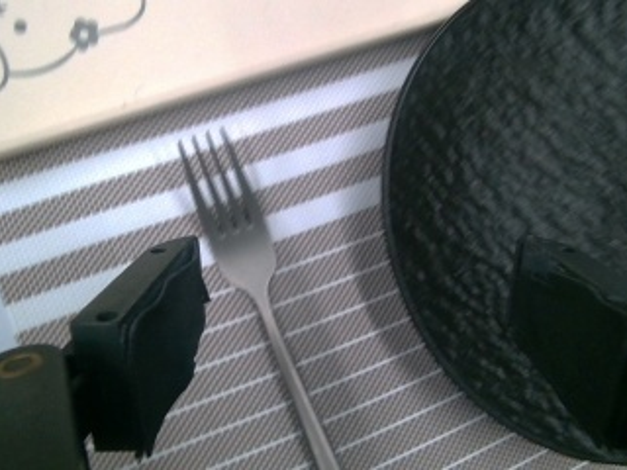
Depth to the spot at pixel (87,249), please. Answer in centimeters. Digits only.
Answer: 16.7
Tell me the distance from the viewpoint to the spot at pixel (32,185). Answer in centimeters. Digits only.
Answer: 16.6
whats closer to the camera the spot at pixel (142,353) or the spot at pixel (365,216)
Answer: spot at pixel (142,353)
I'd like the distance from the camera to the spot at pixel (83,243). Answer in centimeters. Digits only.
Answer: 16.7
